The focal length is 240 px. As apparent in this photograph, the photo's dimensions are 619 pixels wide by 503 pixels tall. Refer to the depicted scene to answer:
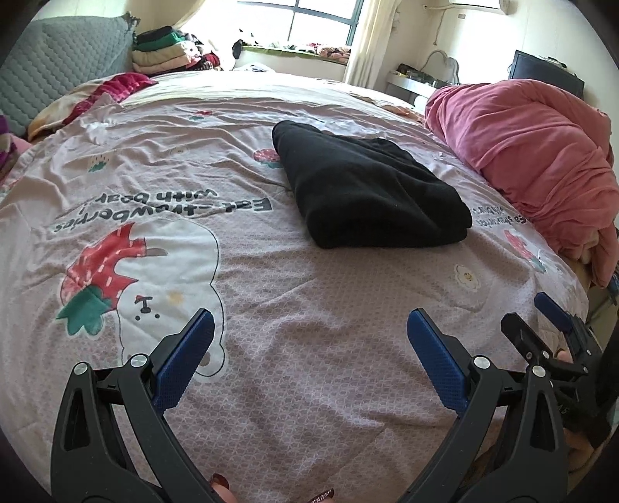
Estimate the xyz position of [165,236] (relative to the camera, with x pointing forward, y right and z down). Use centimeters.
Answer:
(18.1, -12.5, -0.9)

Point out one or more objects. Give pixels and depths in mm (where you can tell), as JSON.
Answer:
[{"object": "pink duvet", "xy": [534, 154]}, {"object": "folded black garment", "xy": [367, 193], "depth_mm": 184}]

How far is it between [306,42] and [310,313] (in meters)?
3.247

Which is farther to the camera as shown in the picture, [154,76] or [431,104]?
[154,76]

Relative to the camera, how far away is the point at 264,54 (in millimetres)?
2001

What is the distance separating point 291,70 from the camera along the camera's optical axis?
221.6 centimetres

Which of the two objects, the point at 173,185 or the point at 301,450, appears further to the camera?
the point at 173,185

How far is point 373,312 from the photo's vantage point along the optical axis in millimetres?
165

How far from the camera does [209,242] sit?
188 millimetres

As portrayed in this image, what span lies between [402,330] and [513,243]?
0.332 m

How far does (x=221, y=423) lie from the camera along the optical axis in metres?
0.093

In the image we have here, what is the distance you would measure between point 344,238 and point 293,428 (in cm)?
15.1

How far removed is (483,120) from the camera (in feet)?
1.474

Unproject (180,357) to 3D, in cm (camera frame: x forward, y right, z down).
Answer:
(7.3, -4.8, 4.2)

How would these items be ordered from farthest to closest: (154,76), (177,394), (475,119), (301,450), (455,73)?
(455,73) > (154,76) > (475,119) > (301,450) > (177,394)

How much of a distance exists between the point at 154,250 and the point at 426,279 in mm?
239

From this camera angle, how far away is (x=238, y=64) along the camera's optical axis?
1981mm

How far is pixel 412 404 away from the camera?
116 mm
